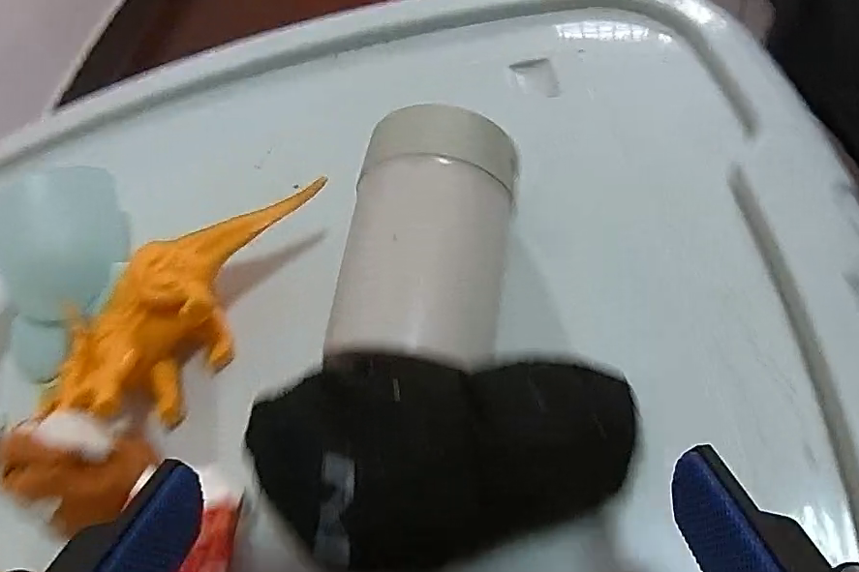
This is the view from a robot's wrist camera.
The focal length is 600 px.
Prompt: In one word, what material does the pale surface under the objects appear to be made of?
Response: Plastic

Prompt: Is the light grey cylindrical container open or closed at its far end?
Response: Closed

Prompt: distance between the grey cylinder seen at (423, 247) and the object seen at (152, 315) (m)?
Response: 0.097 m

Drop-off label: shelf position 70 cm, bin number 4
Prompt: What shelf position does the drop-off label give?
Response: 70 cm

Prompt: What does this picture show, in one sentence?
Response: A gripper's view of a pale plastic surface holding an orange toy dinosaur, a light grey cylindrical container, a black fabric item, a pale blue object and some blurry brown, white and red things.

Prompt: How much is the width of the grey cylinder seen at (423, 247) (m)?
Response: 0.045 m

